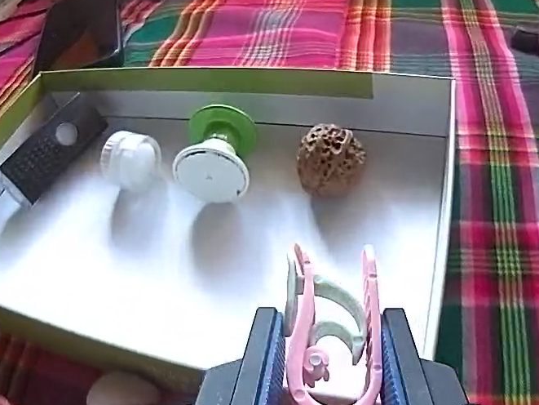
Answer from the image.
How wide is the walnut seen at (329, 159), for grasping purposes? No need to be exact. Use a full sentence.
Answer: A gripper closing on the walnut seen at (329, 159) needs an opening of about 29mm.
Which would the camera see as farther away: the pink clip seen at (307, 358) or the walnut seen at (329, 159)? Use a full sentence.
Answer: Measured from the camera, the farther of the pink clip seen at (307, 358) and the walnut seen at (329, 159) is the walnut.
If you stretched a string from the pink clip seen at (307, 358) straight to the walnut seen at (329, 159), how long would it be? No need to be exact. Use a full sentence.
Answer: Going straight from the pink clip seen at (307, 358) to the walnut seen at (329, 159) covers 104mm.
